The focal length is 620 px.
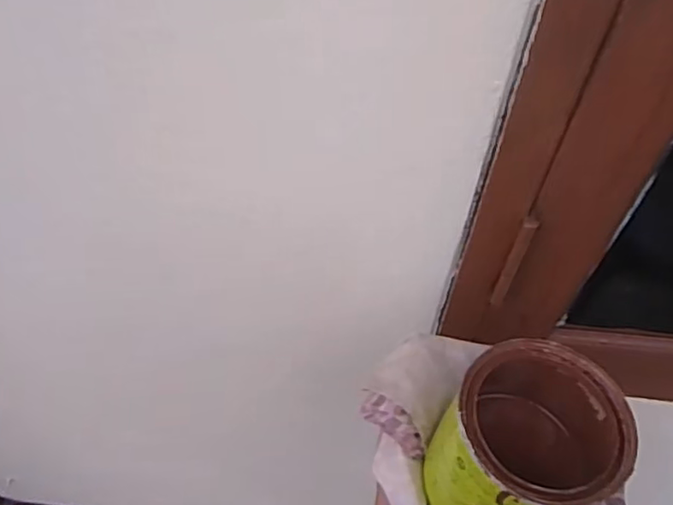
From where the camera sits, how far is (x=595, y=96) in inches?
14.40

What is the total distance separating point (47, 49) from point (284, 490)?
3.907 feet

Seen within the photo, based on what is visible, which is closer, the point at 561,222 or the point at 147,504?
the point at 561,222

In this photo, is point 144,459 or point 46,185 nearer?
point 46,185

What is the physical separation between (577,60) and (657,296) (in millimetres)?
1438

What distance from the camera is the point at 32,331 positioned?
1.263 m

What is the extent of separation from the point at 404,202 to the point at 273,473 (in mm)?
815

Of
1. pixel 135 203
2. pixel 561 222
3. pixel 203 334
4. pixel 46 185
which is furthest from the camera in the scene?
pixel 203 334

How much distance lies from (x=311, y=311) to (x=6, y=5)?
0.931 metres

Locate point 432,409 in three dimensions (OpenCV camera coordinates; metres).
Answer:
(0.067, 0.110, 0.421)

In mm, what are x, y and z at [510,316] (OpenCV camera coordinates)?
(157, 59, 548)

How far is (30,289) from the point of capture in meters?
1.244

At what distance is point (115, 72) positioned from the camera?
4.098ft

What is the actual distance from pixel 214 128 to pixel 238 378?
2.038ft

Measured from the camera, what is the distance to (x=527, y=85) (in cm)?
36.2

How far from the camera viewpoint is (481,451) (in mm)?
337

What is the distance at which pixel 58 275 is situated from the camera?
1.290 meters

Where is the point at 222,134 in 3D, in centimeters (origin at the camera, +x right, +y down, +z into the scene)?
(-26.0, -26.6, 145.4)

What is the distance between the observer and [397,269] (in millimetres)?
1644

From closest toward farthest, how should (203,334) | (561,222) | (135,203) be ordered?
1. (561,222)
2. (135,203)
3. (203,334)

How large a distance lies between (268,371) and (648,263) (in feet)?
3.406

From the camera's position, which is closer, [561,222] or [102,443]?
[561,222]

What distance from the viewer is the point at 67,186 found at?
126.6 cm
